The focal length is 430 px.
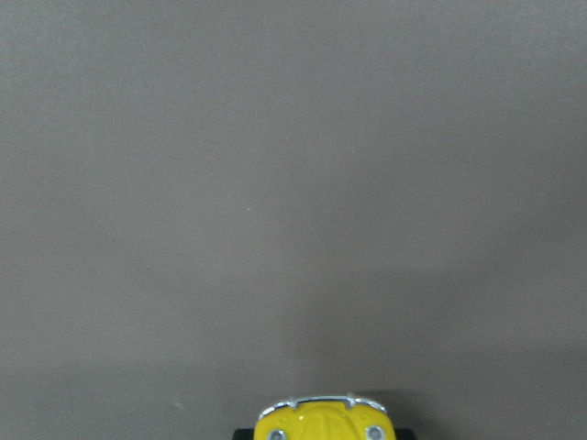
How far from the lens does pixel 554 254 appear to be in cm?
17.9

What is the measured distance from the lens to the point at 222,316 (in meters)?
0.179

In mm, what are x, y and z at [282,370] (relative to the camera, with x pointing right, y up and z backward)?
(-5, -64, -182)

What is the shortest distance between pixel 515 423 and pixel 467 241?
8.5 centimetres

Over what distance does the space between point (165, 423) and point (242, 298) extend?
6.5 cm

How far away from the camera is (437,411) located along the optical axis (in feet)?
0.610

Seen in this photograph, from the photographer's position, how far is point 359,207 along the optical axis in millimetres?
175

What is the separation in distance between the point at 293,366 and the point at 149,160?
0.104m

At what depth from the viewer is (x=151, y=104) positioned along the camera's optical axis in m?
0.169

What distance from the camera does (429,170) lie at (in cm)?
17.4

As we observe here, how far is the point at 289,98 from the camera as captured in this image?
0.556 feet

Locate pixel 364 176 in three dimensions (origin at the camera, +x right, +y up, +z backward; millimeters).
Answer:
(29, 19, -174)

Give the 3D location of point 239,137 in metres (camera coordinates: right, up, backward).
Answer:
(-0.022, 0.034, -0.171)

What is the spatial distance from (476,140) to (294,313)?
0.103 metres

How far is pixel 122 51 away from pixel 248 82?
50mm

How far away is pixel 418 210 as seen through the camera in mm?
176

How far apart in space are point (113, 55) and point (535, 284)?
0.644 feet

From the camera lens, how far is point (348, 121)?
0.561 feet
